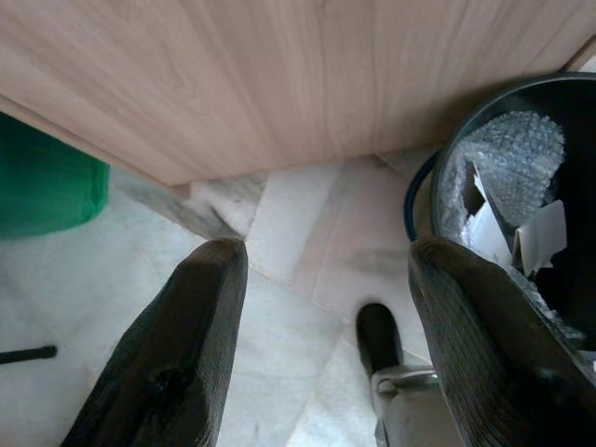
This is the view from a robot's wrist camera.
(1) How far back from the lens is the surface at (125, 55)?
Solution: 32.3 cm.
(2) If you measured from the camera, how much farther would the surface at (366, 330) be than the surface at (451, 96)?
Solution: 17.0 cm.
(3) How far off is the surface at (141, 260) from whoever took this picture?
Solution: 77.7 cm.
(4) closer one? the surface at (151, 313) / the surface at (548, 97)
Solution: The surface at (151, 313).
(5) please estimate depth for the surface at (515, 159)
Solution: 45.9 cm.
